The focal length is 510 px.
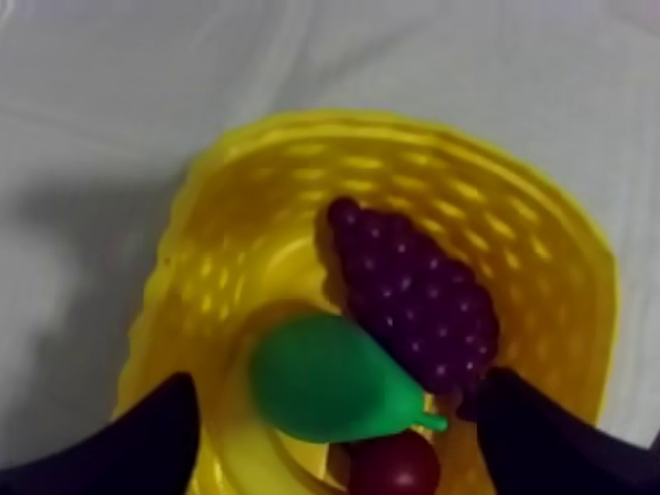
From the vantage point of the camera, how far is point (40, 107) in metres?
0.323

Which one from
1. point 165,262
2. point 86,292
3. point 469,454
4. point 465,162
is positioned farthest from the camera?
point 86,292

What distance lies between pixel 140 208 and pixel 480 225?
0.674 feet

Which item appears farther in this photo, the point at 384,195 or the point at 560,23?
the point at 560,23

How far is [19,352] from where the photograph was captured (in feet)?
0.929

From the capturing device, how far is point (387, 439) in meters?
0.243

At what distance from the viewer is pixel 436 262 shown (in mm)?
258

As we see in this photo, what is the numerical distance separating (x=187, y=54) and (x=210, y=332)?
20.5 centimetres

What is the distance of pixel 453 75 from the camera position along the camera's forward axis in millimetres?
339

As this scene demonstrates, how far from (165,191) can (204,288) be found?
4.29 inches

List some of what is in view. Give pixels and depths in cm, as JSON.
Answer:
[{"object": "small red fruit", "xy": [394, 462], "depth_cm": 23.7}, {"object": "pear", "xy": [328, 382], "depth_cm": 23.2}, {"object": "yellow basket", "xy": [546, 236], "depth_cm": 22.9}, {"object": "grapes", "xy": [414, 296], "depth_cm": 25.1}]

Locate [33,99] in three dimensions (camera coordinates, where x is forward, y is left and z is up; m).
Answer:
(0.324, 0.222, 0.112)

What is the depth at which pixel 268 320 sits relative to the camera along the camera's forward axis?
0.286 m

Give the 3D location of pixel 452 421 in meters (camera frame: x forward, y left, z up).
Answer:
(0.265, -0.068, -0.096)

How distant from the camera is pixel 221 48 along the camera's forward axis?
33.7 cm

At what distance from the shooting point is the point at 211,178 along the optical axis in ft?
0.651

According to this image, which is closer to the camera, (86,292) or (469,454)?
(469,454)

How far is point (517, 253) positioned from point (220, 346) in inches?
6.40
